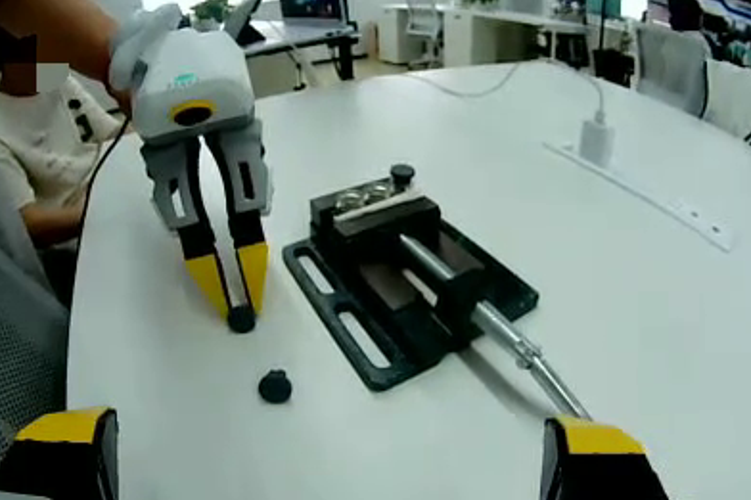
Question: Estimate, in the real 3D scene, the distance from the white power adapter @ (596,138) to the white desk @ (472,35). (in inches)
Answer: 132 in

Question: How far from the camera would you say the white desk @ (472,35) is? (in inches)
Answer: 125 in

